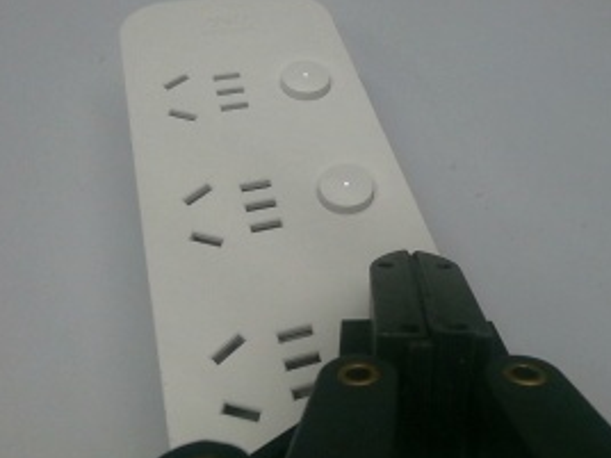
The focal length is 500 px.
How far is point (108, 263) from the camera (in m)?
0.146
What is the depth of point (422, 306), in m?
0.081
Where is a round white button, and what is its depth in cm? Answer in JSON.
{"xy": [347, 185], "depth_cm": 12.8}
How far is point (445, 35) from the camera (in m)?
0.220
